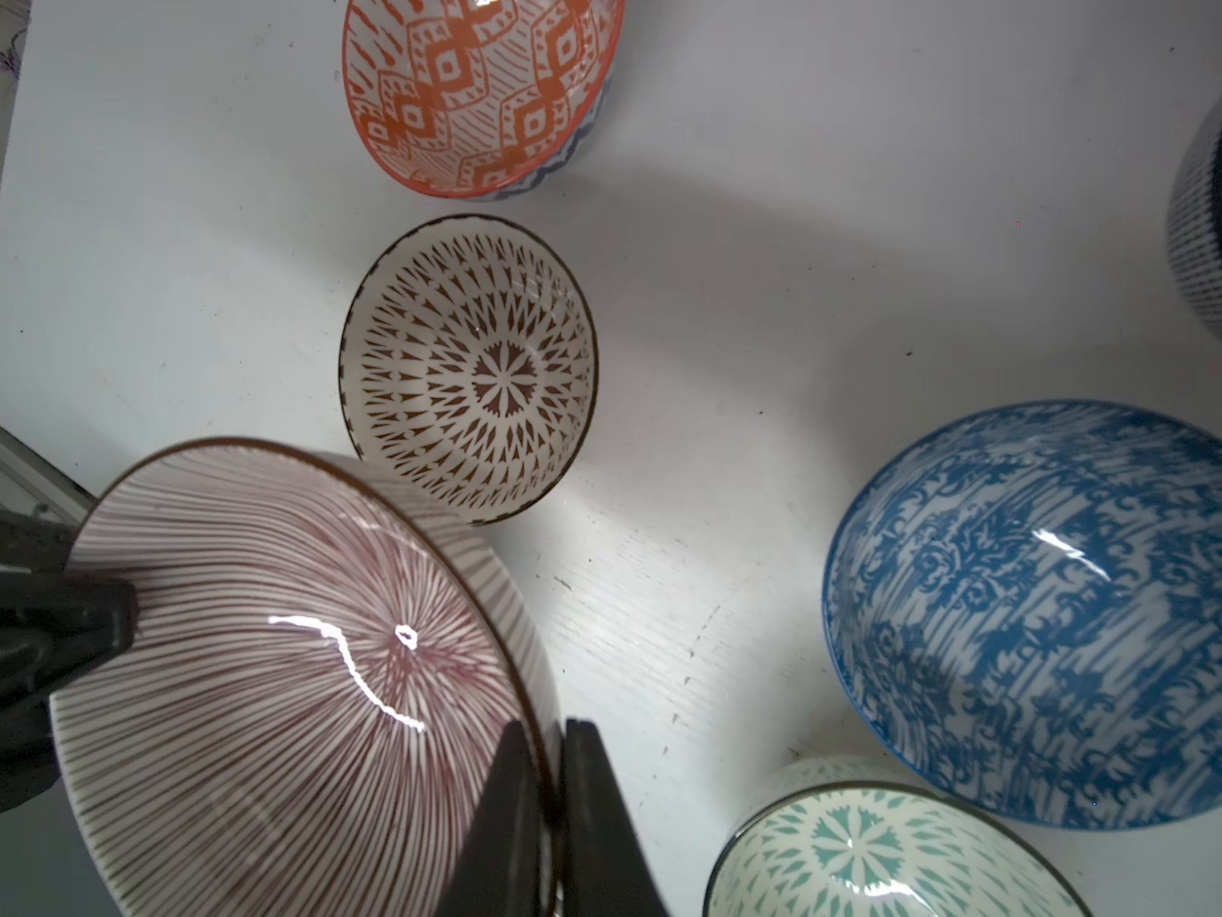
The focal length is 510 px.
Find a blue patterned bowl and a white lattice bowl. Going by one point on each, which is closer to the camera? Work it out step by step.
Blue patterned bowl: pixel (1047, 597), depth ≈ 18.4 cm
White lattice bowl: pixel (467, 374), depth ≈ 24.7 cm
Depths: 18.4 < 24.7
Closer to the camera: blue patterned bowl
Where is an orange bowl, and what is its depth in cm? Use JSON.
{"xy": [471, 81], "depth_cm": 24.1}
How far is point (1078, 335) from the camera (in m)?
0.185
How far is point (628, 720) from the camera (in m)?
0.248
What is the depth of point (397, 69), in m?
0.226
